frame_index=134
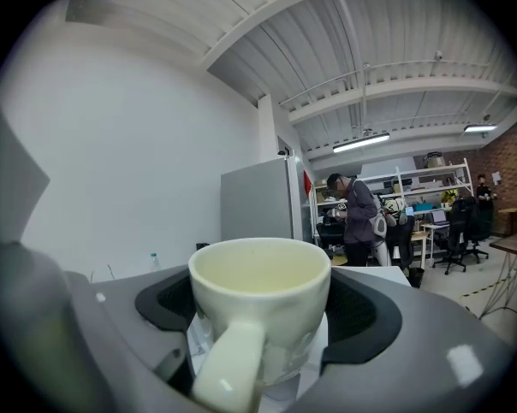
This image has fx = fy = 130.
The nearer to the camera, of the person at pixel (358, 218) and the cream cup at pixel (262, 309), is the cream cup.
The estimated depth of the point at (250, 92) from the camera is 1.48 metres.
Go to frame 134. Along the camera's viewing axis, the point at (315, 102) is 1.59 metres out.
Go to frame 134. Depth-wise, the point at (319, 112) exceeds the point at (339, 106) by 0.21 metres.
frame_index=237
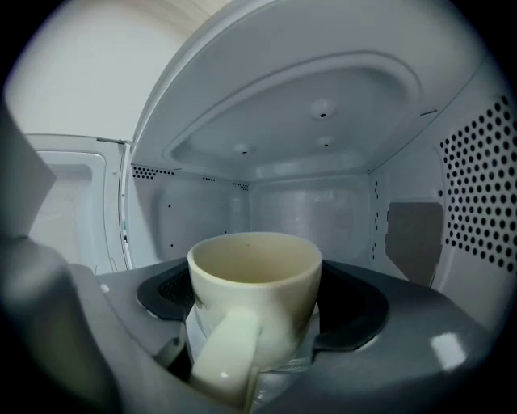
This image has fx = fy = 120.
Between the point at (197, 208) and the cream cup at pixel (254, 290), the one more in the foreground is the cream cup at pixel (254, 290).
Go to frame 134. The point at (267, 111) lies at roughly 1.50 metres from the camera.
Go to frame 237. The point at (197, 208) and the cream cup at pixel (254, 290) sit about 0.21 metres from each other.
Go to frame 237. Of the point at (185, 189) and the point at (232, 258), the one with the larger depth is the point at (185, 189).
